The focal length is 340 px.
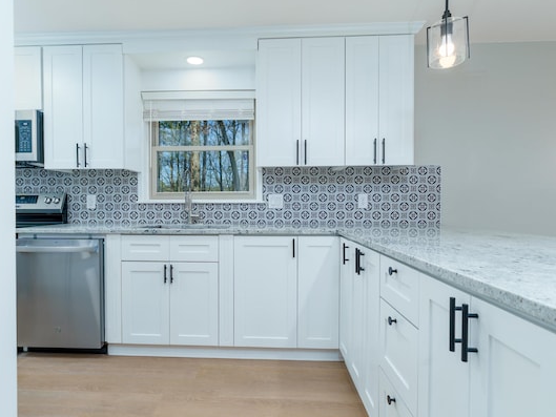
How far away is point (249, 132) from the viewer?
9.83 feet

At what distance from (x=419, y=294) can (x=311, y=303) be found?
1345 mm

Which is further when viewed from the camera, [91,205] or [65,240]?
[91,205]

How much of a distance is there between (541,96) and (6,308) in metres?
3.59

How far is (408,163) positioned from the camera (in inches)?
99.0

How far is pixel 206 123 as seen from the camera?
300 centimetres

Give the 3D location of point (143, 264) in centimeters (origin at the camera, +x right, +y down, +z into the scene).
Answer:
(-94, 39, 233)

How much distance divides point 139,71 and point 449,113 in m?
2.60

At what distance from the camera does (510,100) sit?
2780 millimetres

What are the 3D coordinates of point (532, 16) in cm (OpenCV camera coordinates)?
(177, -134, 240)

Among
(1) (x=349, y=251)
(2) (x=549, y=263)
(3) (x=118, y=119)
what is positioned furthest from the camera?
(3) (x=118, y=119)

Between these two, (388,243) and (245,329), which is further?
(245,329)

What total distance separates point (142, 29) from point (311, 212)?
1.90 m

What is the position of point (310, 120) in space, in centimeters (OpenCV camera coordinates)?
(24, -66, 254)

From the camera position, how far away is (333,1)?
219 centimetres

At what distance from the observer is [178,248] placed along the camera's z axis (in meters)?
2.33

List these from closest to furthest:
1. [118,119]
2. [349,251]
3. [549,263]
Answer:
[549,263] → [349,251] → [118,119]

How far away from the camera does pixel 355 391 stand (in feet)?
6.35

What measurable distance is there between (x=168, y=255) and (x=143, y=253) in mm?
178

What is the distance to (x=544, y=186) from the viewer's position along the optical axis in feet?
9.12

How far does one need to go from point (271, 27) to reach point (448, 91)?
1514mm

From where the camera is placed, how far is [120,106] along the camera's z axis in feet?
8.47
